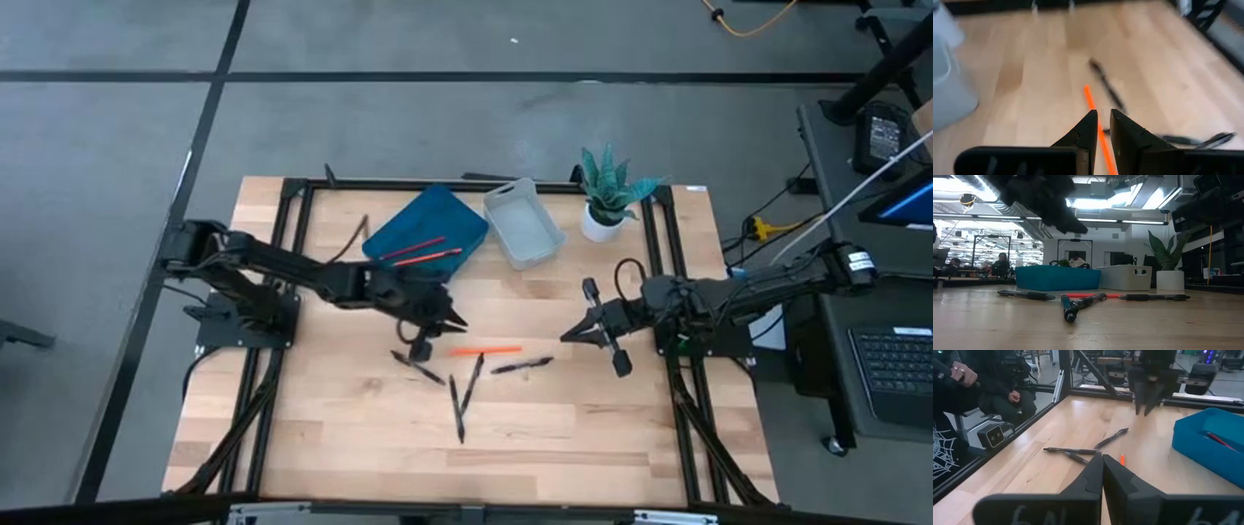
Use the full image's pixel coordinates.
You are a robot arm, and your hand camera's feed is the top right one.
Q: My hand camera: how far up or down to the pencil at x=1102, y=138 from my aim, in inches? Digits only. Use signs: + is up.
A: -3.6
Q: How far ahead of the fingertips, along the approach axis, is the pencil at x=1102, y=138, in inches? Digits only.
A: 3.8
